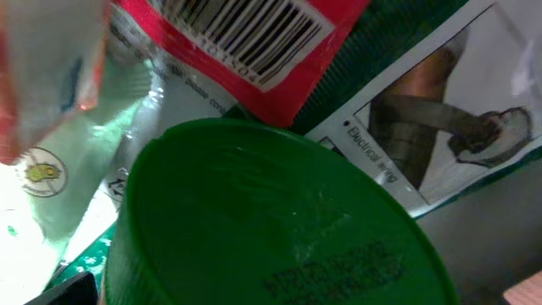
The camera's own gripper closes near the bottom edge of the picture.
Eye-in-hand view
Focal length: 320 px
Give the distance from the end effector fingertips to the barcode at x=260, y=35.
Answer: 2.8 in in a straight line.
